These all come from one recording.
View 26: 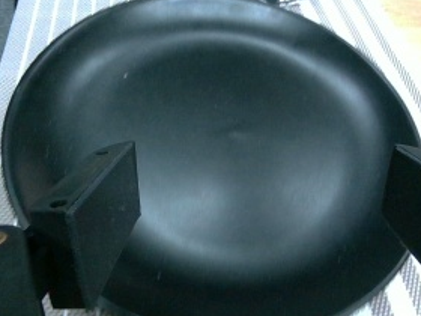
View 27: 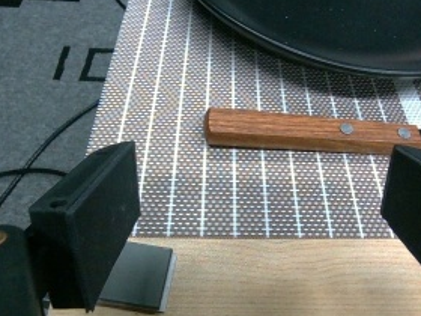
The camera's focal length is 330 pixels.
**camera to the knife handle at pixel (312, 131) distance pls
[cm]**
13.9

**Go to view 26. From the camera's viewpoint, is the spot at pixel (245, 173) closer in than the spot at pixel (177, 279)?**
No

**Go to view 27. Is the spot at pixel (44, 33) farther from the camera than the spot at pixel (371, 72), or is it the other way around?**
spot at pixel (44, 33)

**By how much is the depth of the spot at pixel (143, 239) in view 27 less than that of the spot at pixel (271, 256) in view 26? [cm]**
2.5

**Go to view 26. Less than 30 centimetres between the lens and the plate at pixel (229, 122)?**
Yes

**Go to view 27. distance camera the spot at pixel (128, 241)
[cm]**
12.6

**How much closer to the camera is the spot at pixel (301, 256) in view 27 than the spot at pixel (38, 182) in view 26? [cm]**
2.9

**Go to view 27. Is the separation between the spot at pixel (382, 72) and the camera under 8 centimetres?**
No

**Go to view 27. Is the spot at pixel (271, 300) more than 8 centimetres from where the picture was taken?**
Yes

